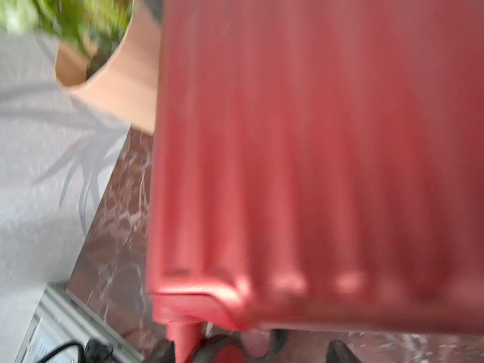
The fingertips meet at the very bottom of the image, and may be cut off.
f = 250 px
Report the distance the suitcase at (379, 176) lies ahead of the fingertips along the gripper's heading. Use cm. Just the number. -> 6
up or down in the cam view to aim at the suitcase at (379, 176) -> up
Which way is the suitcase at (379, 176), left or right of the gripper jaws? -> right
